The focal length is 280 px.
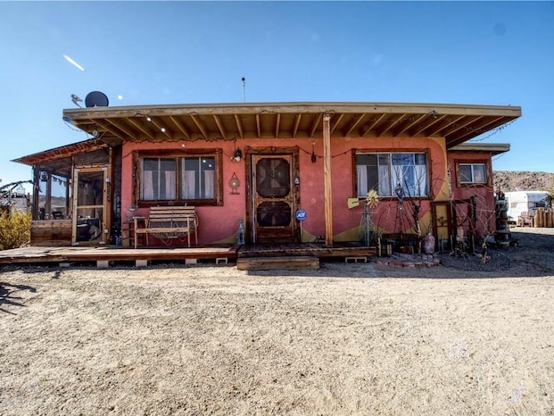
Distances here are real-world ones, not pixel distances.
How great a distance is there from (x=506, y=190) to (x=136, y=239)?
3901cm

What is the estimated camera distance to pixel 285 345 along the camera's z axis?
7.64 feet

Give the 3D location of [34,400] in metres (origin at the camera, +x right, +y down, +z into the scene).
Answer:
(-1.48, 1.17, 1.69)

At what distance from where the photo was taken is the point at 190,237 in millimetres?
6782

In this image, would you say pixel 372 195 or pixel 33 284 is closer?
pixel 33 284

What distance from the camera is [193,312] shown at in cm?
302

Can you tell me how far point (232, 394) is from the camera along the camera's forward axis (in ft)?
5.69

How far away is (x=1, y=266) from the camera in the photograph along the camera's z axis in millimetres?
5029

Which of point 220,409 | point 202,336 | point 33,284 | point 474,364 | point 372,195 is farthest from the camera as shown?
point 372,195

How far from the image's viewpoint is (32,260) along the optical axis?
17.0 feet

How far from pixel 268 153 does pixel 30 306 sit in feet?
17.1

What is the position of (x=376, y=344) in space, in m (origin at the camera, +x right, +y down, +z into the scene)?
(0.82, 1.13, 2.33)

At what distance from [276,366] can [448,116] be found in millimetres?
6262

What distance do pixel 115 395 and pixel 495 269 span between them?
19.4ft

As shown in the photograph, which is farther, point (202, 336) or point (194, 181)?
point (194, 181)

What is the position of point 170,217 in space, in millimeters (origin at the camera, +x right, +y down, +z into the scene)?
(-2532, 223, 6647)

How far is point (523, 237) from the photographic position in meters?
9.63

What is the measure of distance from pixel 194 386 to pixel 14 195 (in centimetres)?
1487

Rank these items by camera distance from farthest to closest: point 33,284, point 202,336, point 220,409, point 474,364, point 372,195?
point 372,195
point 33,284
point 202,336
point 474,364
point 220,409

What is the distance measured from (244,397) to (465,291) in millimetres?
3335

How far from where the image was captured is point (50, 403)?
1.66m

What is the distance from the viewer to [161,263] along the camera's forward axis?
5406mm

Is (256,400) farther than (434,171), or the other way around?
(434,171)
